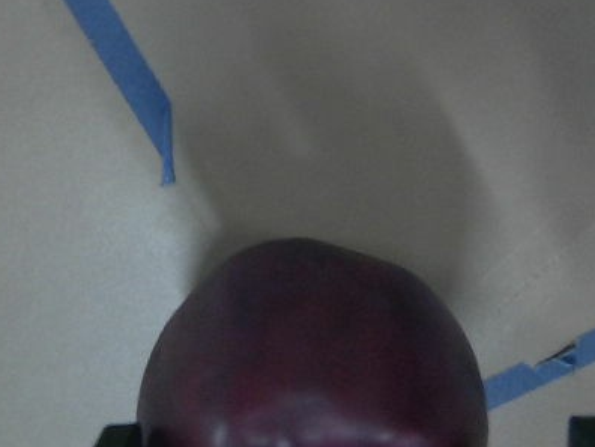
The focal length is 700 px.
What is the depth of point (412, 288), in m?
0.167
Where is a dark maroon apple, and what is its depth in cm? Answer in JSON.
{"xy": [314, 408], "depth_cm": 13.3}
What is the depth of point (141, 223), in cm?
18.9
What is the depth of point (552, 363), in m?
0.198
